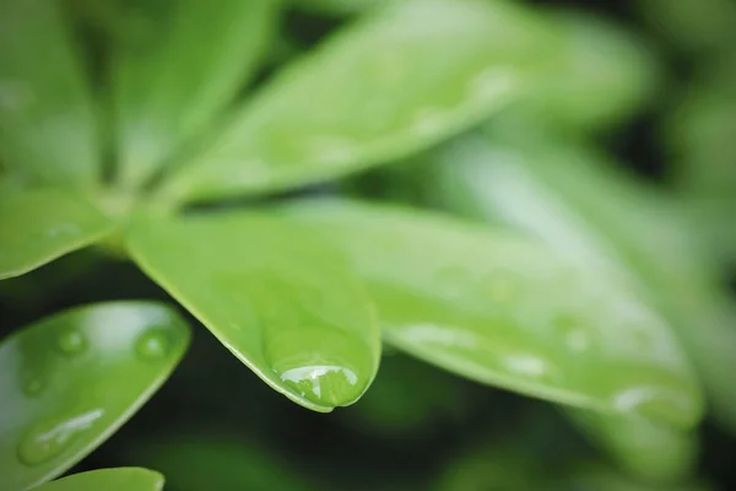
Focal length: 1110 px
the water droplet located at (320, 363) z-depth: 9.3 cm.
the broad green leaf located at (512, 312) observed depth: 11.5 cm.
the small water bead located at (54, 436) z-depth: 9.8 cm.
